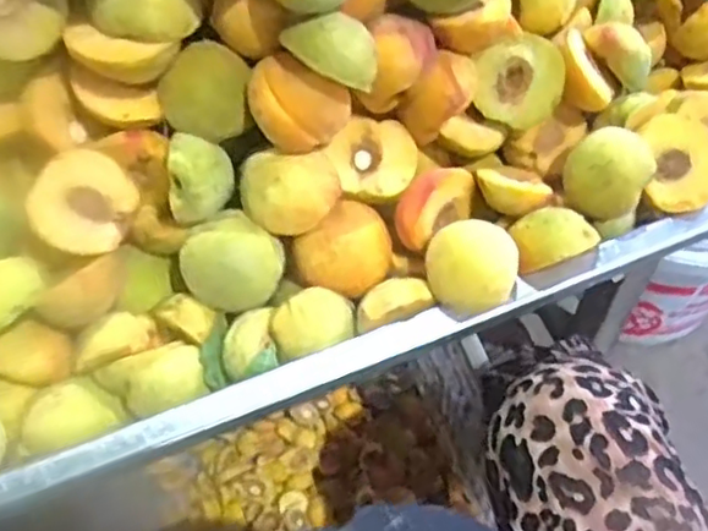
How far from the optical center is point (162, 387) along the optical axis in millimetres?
461

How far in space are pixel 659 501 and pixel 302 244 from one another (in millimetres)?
270

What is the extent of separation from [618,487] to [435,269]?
171 mm

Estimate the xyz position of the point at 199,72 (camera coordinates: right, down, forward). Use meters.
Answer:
(-0.094, -0.119, 0.473)

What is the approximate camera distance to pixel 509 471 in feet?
1.566

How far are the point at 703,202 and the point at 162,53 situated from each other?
37.6 cm

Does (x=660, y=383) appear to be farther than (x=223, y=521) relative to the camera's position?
Yes

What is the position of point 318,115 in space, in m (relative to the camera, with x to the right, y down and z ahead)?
(-0.021, -0.093, 0.468)

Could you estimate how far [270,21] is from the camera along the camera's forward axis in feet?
1.559

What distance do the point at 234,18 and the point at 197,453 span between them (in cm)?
56.6

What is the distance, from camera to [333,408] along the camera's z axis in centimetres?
89.7

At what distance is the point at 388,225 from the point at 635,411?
20.2 cm

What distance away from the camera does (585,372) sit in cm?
48.5

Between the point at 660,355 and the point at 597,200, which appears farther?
the point at 660,355

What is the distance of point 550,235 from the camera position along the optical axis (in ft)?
1.570

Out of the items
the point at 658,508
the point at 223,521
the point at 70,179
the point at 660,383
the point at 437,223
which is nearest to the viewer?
the point at 658,508

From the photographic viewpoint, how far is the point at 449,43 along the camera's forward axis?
499 mm

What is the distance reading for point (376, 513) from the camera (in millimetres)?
374

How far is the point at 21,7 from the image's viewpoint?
43.9cm

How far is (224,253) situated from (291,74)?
0.391 feet

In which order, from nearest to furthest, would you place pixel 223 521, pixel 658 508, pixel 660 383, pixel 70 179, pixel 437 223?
1. pixel 658 508
2. pixel 70 179
3. pixel 437 223
4. pixel 223 521
5. pixel 660 383

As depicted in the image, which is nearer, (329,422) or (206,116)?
(206,116)

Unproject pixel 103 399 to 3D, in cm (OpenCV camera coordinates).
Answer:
(-15.2, 8.2, 48.3)
